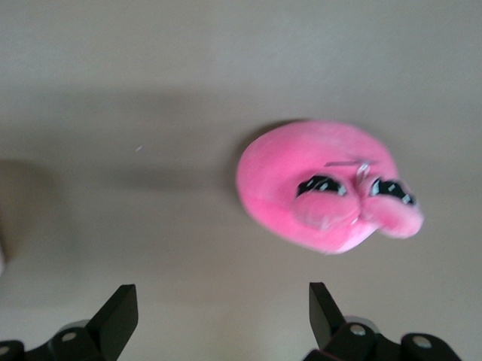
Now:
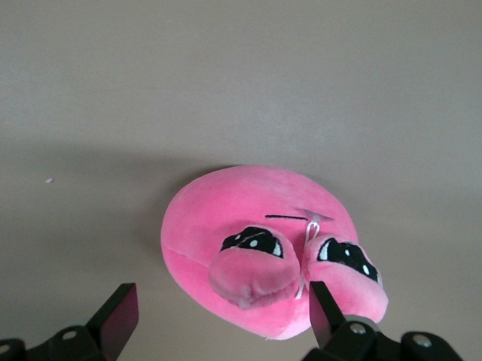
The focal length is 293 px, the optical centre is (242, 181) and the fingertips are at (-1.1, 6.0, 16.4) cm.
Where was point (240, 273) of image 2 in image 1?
[319, 208]
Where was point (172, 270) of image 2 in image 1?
[253, 210]
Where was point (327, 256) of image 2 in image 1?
[377, 192]
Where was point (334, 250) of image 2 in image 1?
[382, 187]
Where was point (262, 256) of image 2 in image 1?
[331, 196]
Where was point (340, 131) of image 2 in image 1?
[378, 79]
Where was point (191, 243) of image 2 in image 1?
[268, 190]
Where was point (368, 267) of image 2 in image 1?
[407, 196]
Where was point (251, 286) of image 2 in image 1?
[328, 217]
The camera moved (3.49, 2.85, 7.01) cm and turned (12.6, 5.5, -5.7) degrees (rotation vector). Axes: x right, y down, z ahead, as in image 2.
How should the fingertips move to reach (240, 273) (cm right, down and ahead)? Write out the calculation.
Same point in image 1: (319, 208)
Lens distortion: small
Corrected for the turn = (319, 208) rotated by (-12.6, -5.5, 5.7) degrees = (286, 281)
Disparity in x = 286 - 240 = 46 px
Pixels from centre = 286 - 242 = 44 px
Depth = (focal length * move right - pixels from centre * move ahead) / disparity = (293 * 3.49 - 44 * 7.01) / 46 = (1022.57 - 308.44) / 46 = 714.13 / 46 = 15.5 cm
Right of the camera = (x - centre x) * depth / focal length = (240 - 242) * 15.5 / 293 = -0.1 cm
Down from the camera = (y - centre y) * depth / focal length = (273 - 181) * 15.5 / 293 = 4.9 cm
From the fingertips = (right, down, depth) - fingertips = (-0.1, 4.9, 15.5) - (-1.1, 6.0, 16.4) = (1.0, -1.1, -0.9) cm
Between the fingers? maybe
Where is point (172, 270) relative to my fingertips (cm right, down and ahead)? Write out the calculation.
Same point in image 1: (253, 210)
Lens distortion: small
Corrected for the turn = (253, 210) rotated by (-12.6, -5.5, 5.7) degrees = (218, 277)
Disparity in x = 218 - 172 = 46 px
Pixels from centre = 218 - 242 = -24 px
Depth = (focal length * move right - pixels from centre * move ahead) / disparity = (293 * 3.49 - (-24) * 7.01) / 46 = (1022.57 - (-168.24)) / 46 = 1190.81 / 46 = 25.9 cm
Right of the camera = (x - centre x) * depth / focal length = (172 - 242) * 25.9 / 293 = -6.2 cm
Down from the camera = (y - centre y) * depth / focal length = (270 - 181) * 25.9 / 293 = 7.9 cm
From the fingertips = (right, down, depth) - fingertips = (-6.2, 7.9, 25.9) - (-1.1, 6.0, 16.4) = (-5.1, 1.9, 9.5) cm
Between the fingers? no
